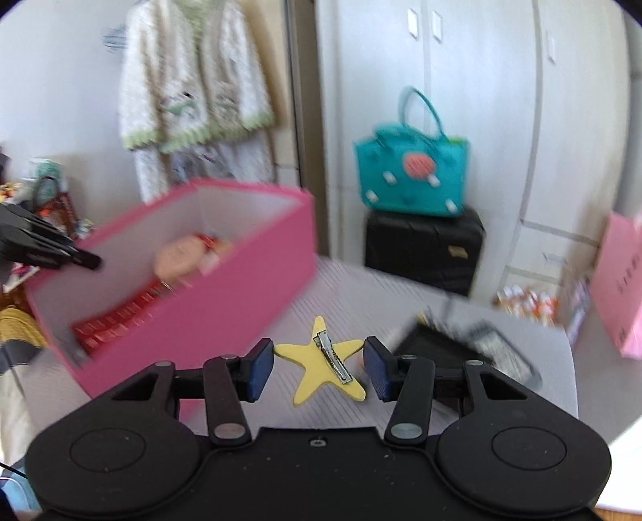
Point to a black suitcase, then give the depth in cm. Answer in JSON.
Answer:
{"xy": [421, 245], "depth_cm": 79.8}

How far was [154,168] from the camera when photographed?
870 millimetres

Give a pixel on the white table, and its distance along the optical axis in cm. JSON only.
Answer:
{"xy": [361, 289], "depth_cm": 35.3}

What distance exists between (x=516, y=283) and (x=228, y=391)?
115.9cm

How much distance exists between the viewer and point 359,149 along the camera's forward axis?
76.1 centimetres

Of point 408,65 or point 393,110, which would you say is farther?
point 393,110

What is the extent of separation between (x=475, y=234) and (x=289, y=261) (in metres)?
0.637

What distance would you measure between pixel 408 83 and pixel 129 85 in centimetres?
87.2

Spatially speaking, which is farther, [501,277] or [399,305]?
[501,277]

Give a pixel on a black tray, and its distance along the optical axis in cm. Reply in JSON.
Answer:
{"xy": [445, 349], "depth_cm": 24.3}

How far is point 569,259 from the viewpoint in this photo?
2.557 feet

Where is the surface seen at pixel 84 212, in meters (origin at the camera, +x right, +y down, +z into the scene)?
(-1.141, -0.323, 1.116)

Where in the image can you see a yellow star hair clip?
(327, 359)

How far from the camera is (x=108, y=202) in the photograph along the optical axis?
1.222m

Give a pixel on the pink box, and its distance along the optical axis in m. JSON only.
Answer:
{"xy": [225, 305], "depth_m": 0.238}

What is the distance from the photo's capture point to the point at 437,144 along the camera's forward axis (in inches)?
26.58

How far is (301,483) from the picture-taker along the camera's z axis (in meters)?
0.044

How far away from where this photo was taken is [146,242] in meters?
0.357

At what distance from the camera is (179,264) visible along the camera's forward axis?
1.150 feet

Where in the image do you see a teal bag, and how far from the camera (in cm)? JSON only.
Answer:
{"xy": [413, 176], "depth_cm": 73.3}

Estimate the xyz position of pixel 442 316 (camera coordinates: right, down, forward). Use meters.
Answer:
(0.140, 0.043, 0.310)

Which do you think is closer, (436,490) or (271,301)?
(436,490)

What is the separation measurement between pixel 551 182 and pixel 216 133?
113.9 cm
